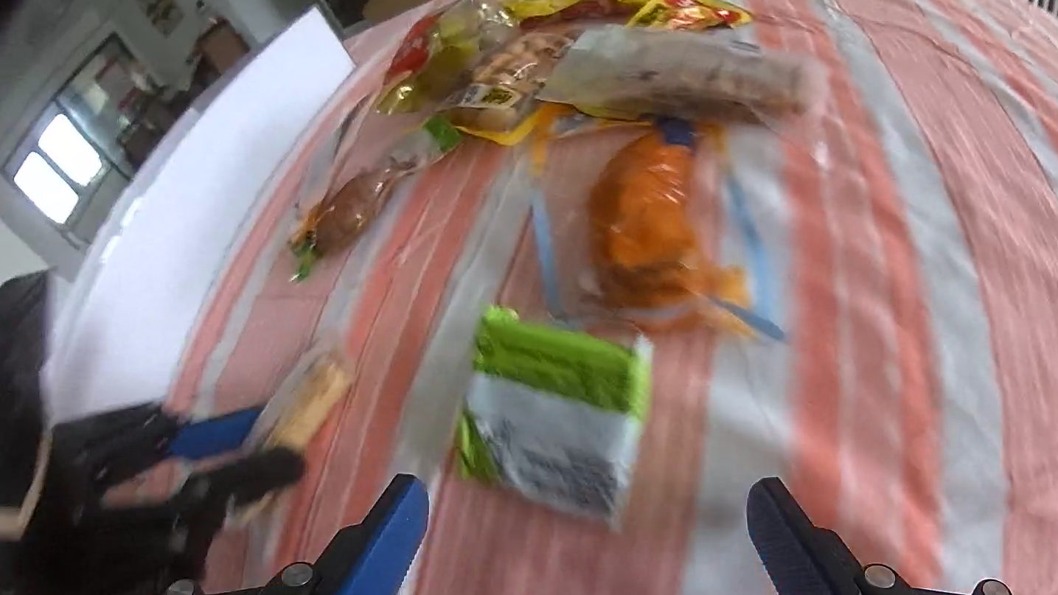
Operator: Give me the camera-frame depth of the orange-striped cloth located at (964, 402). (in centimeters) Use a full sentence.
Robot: From where the picture was taken, the orange-striped cloth located at (964, 402) is about 10.7 cm away.
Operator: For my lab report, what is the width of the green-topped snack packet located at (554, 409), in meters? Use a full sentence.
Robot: The width of the green-topped snack packet located at (554, 409) is 0.052 m.
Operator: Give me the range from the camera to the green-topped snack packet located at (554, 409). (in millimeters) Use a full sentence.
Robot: Seen from the camera, the green-topped snack packet located at (554, 409) lies at a depth of 123 mm.
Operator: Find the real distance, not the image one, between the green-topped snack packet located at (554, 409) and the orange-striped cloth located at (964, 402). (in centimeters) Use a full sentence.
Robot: A string stretched from the green-topped snack packet located at (554, 409) to the orange-striped cloth located at (964, 402) would measure 12.9 cm.
